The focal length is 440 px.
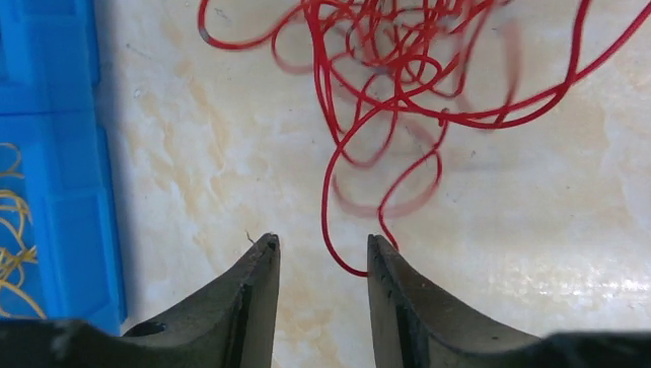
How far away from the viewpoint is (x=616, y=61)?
0.16 m

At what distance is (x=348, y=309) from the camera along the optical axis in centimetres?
22.1

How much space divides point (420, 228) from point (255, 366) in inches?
4.58

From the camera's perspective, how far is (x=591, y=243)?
17.2 centimetres

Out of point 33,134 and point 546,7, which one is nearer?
point 546,7

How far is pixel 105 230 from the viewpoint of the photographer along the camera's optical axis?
0.24 metres

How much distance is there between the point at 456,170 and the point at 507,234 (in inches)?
1.34

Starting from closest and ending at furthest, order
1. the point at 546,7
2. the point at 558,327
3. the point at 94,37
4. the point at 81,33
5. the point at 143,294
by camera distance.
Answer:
the point at 546,7, the point at 558,327, the point at 81,33, the point at 94,37, the point at 143,294

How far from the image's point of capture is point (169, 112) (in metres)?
0.23

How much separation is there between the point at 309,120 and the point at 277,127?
0.058 ft

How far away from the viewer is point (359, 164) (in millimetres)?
201

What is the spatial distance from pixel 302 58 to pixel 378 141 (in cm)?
5.2

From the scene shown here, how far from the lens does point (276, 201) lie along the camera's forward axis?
22.2 cm

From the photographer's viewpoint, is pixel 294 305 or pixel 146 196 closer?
pixel 294 305

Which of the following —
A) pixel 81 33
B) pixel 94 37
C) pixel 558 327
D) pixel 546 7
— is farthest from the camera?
pixel 94 37

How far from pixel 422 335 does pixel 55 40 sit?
212mm

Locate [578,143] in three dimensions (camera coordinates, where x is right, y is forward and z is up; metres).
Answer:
(0.096, 0.166, 0.015)

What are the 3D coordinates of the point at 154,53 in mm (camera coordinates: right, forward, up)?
(-90, 231, 69)

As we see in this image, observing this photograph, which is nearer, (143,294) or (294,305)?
(294,305)

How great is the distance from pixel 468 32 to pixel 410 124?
0.04 metres

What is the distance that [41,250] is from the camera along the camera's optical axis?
0.22 m

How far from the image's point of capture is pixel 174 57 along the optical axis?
0.23 metres

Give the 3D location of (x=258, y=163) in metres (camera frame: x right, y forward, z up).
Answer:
(-0.034, 0.222, 0.010)
